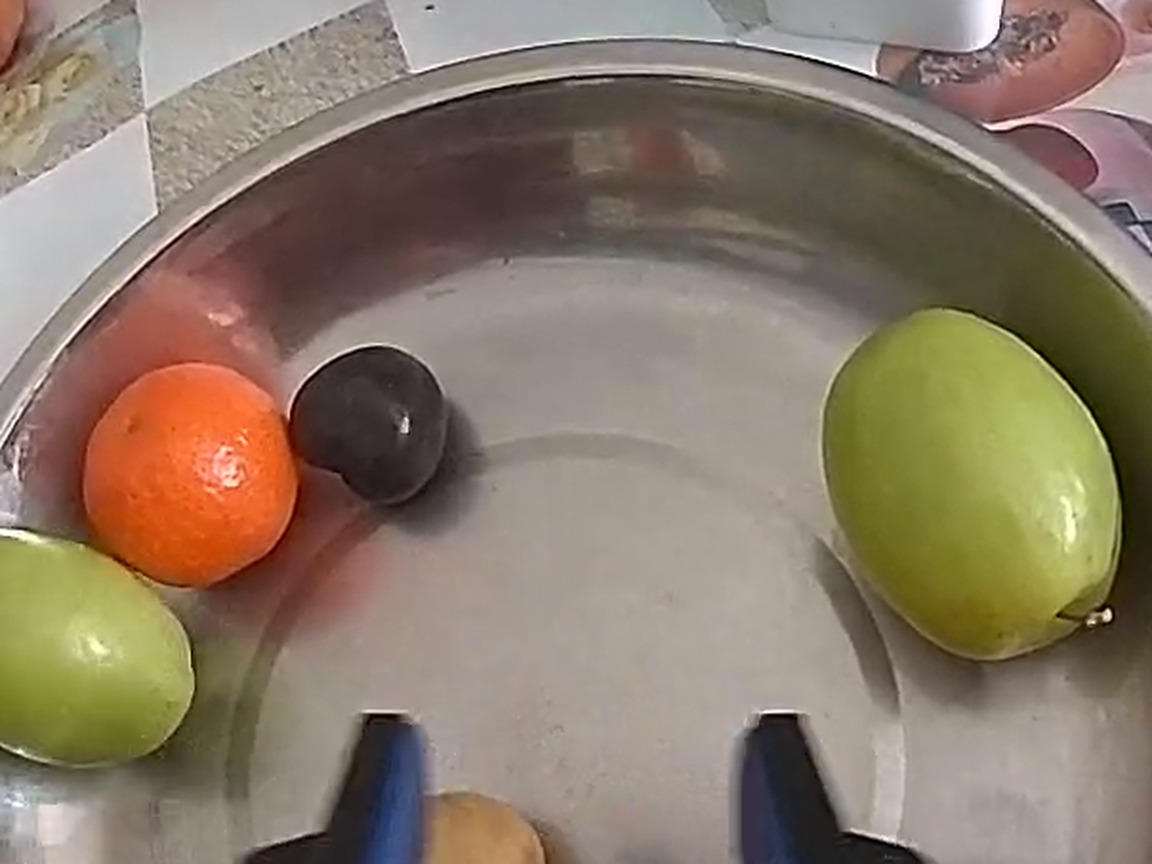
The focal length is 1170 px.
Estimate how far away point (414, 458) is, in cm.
19.9
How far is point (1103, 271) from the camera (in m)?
0.156
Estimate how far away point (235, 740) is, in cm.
20.0
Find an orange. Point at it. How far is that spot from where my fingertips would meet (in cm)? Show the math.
Where the fingertips would meet: pixel (580, 772), depth ≈ 12.9 cm
Orange: pixel (189, 475), depth ≈ 18.7 cm
Forward = object depth - fingertip depth = 18.7 - 12.9 = 5.8 cm
Right of the fingertips ≈ -6.4 cm
Down from the fingertips ≈ -3.2 cm
Straight-line distance = sqrt(forward^2 + right^2 + down^2) = sqrt(5.8^2 + (-6.4)^2 + (-3.2)^2) = 9.2 cm
